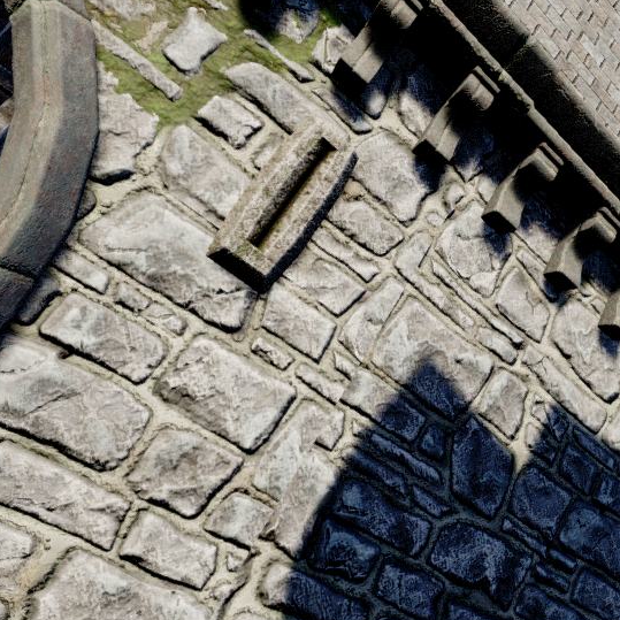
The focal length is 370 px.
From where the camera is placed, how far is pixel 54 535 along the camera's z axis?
2.48 m

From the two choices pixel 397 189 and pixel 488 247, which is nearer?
pixel 397 189

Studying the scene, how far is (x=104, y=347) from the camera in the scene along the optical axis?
266cm

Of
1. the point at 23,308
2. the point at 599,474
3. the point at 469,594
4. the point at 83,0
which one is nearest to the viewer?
the point at 23,308

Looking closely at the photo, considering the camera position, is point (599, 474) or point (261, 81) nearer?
point (261, 81)

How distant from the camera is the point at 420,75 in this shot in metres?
3.65

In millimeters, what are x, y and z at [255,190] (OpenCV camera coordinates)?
(-421, -943, 2965)

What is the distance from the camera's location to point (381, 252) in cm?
337

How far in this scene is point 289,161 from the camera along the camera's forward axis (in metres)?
3.03

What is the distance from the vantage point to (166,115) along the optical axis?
2.91 metres

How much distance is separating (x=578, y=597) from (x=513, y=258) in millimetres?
3734

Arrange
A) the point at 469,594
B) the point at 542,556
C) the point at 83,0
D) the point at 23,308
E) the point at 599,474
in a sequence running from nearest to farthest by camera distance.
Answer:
the point at 23,308, the point at 83,0, the point at 469,594, the point at 542,556, the point at 599,474

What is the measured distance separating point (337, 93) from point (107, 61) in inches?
71.7

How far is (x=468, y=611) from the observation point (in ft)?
11.1

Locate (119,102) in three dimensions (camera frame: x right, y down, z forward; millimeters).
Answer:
(-1400, -1522, 2823)

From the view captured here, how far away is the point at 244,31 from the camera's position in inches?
124

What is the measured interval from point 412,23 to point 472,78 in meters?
0.71

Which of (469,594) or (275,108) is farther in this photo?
(469,594)

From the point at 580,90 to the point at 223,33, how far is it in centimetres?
346

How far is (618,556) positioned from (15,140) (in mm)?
6837

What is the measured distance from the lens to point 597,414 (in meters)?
4.06

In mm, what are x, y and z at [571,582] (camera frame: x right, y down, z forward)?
(2814, 2937, 3759)

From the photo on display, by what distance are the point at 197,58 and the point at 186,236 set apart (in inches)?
56.7
